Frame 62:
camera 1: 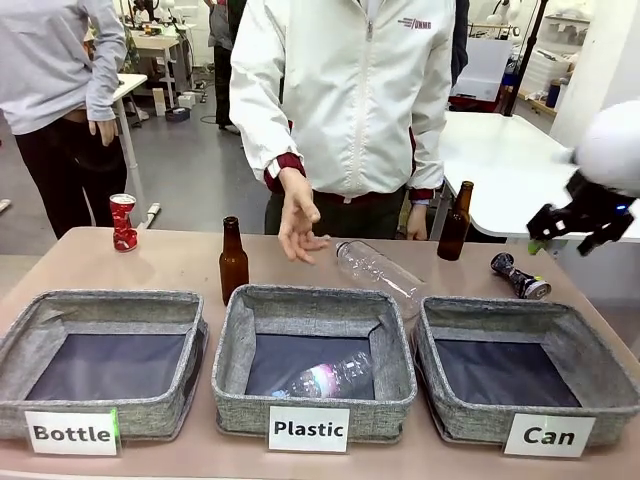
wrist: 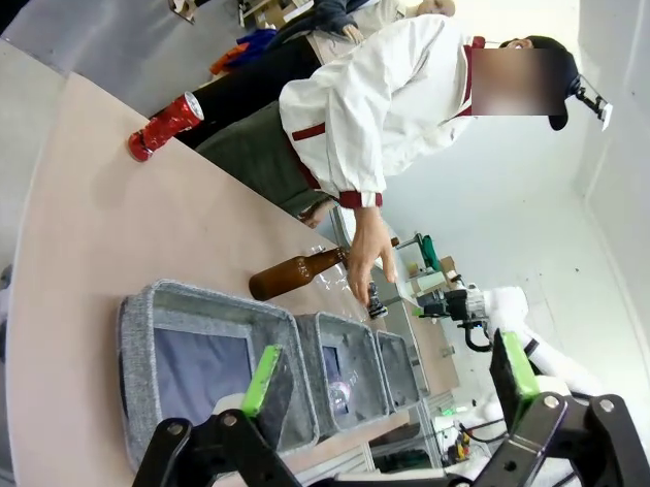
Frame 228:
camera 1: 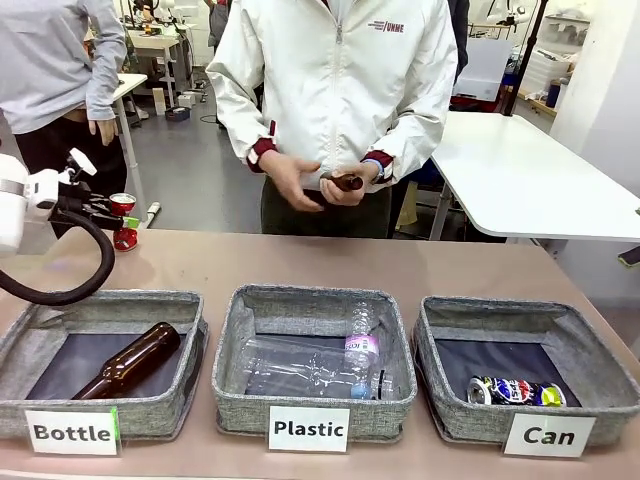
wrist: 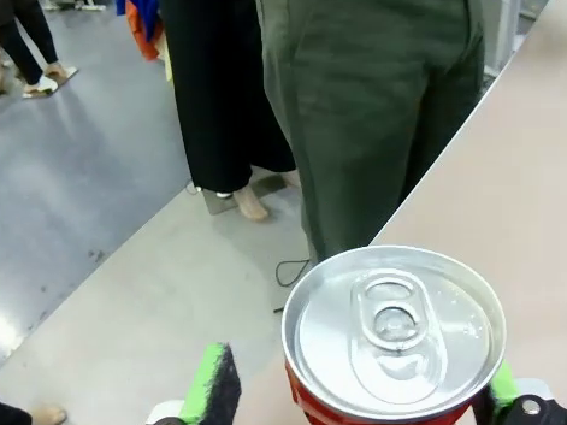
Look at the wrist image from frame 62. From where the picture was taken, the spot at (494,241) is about 3.37 meters away.
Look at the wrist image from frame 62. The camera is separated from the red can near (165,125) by 0.50 meters.
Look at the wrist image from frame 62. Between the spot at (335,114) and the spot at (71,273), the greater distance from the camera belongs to the spot at (335,114).
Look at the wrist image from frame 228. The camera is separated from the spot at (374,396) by 0.08 meters.
